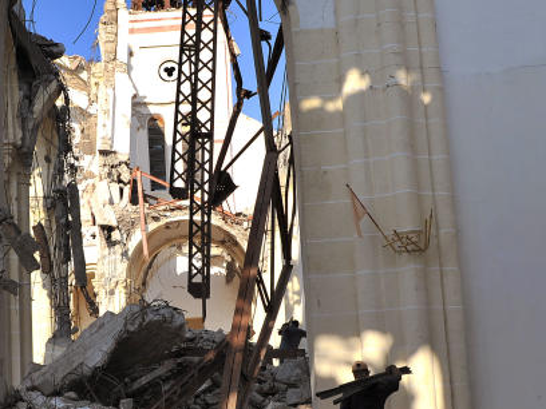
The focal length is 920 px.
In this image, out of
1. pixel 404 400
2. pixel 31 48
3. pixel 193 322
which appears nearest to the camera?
pixel 404 400

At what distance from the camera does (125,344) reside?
36.1 ft

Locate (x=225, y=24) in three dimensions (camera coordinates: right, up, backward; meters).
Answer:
(-0.67, 2.46, -12.80)

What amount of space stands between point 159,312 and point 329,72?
3.49 meters

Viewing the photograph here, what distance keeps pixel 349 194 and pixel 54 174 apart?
10109 mm

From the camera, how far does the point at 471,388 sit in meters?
10.1

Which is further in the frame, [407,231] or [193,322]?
[193,322]

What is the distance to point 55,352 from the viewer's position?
49.7ft

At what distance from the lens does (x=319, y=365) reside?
1013 cm

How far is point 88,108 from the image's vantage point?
134ft

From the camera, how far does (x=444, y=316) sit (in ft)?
33.1

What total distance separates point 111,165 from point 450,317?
22390 mm

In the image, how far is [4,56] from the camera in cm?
1311

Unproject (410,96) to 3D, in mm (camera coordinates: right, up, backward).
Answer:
(1490, 1180, -10556)

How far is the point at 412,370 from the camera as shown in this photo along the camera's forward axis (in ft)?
32.4

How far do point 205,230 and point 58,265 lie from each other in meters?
7.84

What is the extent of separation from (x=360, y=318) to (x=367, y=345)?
0.98 feet

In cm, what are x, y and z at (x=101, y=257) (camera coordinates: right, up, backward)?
(-556, -170, -2925)

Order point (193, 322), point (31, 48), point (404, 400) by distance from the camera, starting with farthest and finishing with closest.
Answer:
point (193, 322)
point (31, 48)
point (404, 400)

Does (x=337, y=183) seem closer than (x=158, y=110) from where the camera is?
Yes

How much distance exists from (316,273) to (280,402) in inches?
103

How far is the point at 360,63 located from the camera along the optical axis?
10.7 meters

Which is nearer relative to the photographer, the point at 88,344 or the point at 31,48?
the point at 88,344
